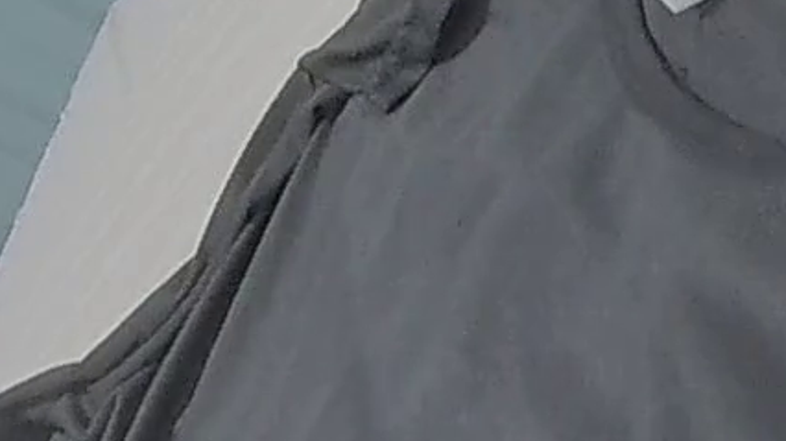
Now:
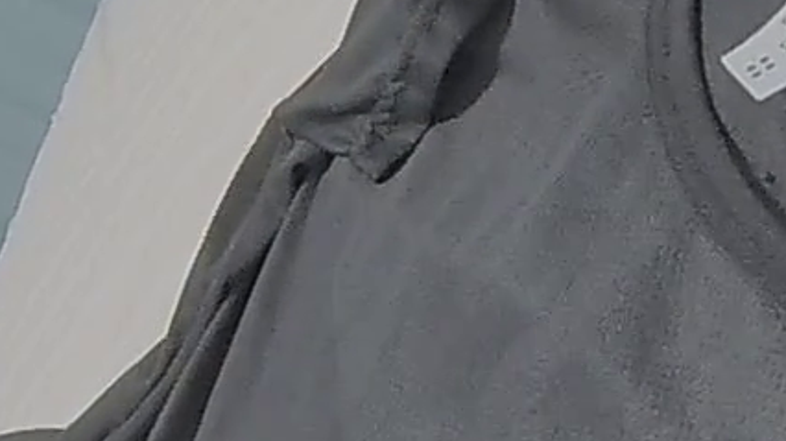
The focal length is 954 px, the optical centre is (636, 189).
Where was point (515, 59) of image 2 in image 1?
[501, 10]
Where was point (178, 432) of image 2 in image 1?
[202, 335]
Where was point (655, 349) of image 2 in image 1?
[594, 188]
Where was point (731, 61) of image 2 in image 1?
out of view
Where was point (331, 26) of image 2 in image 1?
out of view
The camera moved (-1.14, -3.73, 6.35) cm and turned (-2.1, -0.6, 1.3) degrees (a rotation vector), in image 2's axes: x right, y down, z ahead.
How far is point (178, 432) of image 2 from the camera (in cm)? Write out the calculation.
In image 1: (202, 335)
Lens distortion: too large to triangulate
Depth by eye ≈ 32.8 cm
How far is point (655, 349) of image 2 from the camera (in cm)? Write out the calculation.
In image 1: (594, 188)
Lens distortion: small
Corrected for the turn = (594, 188) rotated by (2.1, 0.6, -1.3) degrees = (604, 154)
Disparity in y = 154 − 349 = -195 px
Pixels from centre = 154 − 189 = -35 px
Depth = (focal length × move down − pixels from centre × move ahead) ÷ disparity = (954 × (-3.73) − (-35) × 6.35) ÷ (-195) = (-3558.42 − (-222.25)) ÷ (-195) = -3336.17 ÷ (-195) = 17.1 cm
